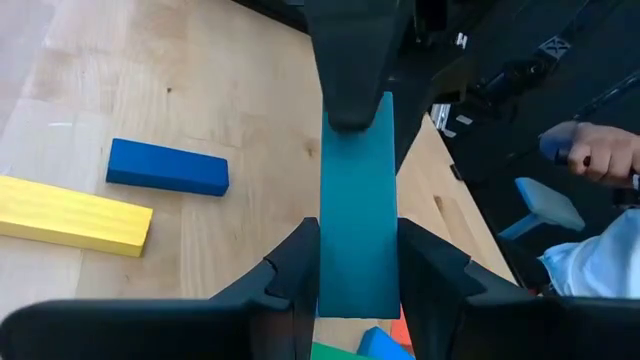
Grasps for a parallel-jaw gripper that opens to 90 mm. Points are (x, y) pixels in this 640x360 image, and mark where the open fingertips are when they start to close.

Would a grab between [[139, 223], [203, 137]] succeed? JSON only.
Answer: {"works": false, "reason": "blocked"}

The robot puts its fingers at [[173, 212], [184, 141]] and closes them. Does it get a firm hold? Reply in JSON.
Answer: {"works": true}

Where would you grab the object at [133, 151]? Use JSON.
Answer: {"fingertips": [[168, 203], [172, 146]]}

